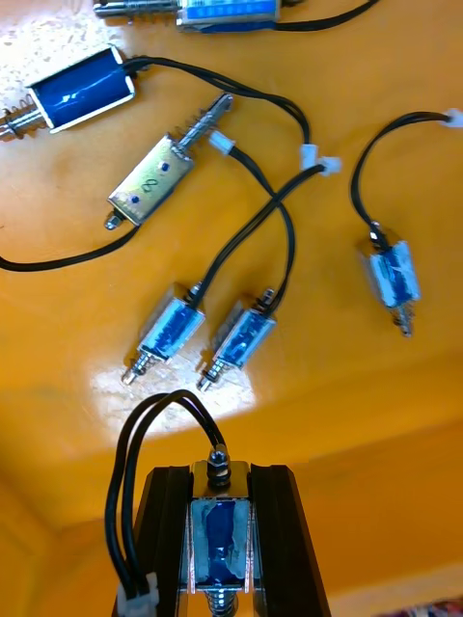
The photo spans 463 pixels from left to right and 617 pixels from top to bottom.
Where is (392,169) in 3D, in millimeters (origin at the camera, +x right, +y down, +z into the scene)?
(64, -50, 144)

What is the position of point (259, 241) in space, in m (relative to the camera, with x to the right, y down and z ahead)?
(0.015, -0.023, 0.153)

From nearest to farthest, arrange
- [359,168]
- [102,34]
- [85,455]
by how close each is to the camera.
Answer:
[102,34]
[359,168]
[85,455]

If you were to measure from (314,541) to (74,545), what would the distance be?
129 mm

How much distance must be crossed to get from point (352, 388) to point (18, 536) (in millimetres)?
197

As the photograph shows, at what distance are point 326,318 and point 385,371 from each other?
4.5 cm

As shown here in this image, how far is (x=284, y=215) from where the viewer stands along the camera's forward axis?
14.7 centimetres

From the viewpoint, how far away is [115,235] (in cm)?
14.7

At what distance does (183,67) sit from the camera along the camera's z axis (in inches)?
4.76

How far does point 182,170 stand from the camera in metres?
0.125

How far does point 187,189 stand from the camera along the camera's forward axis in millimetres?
141

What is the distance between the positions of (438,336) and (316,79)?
5.04 inches

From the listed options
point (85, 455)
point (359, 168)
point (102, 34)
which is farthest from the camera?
point (85, 455)

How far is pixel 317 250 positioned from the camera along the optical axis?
157 mm

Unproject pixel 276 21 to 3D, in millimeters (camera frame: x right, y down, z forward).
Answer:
(16, -82, 111)

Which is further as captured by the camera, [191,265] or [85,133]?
[191,265]

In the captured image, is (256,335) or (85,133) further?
(256,335)

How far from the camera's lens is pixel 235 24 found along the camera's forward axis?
111 mm

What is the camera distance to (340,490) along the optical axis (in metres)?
0.194

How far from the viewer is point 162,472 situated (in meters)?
0.098

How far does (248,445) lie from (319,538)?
0.053m

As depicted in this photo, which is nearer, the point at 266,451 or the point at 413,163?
the point at 413,163
